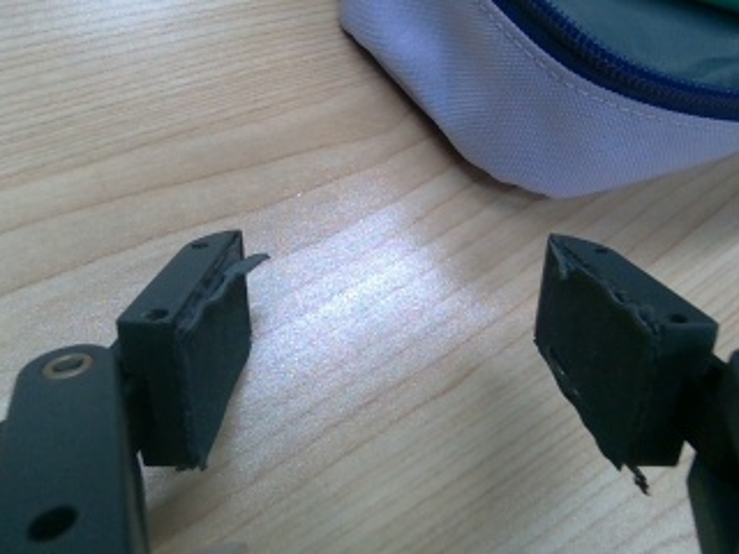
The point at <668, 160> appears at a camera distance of 5.0 inches.
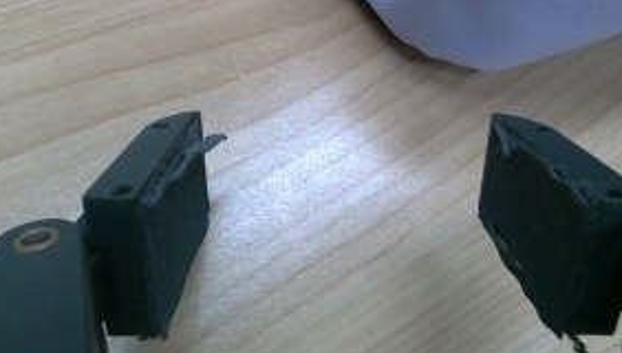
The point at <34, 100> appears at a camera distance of 4.5 inches.
